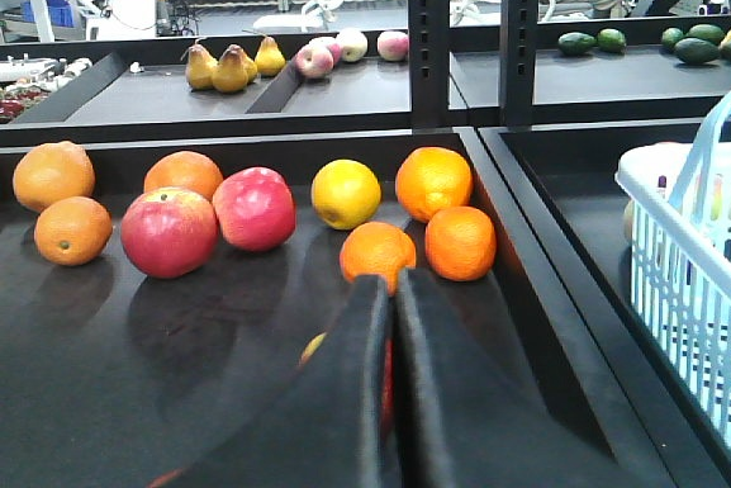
How far left or right of the fingertips is the raised black divider at [532, 261]? In millimeters, please. Leave out the unit. Positive means left. -130
Is the light-blue basket at [710, 261] less than 600 millimeters away from the gripper tips or not? Reply YES or NO. YES
How far ahead of your fingertips is the raised black divider at [532, 261], counting only the way the gripper faces? In millimeters, please. Leave out the unit. 370
